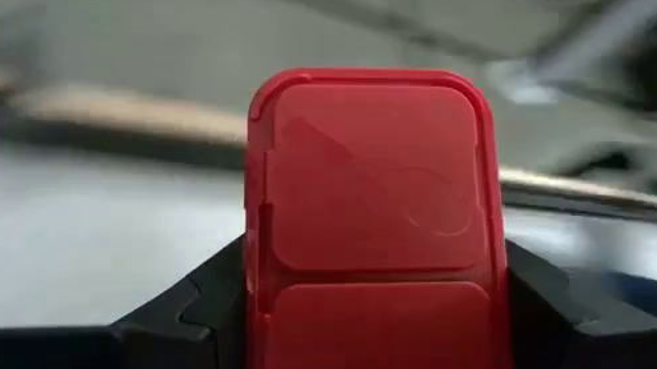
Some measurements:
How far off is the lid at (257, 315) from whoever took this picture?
70 mm
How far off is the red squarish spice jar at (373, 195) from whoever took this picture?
75 mm
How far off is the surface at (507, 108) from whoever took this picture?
2037 mm
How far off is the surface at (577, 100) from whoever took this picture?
2439 mm
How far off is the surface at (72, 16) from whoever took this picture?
1189 mm
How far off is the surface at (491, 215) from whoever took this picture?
76 mm
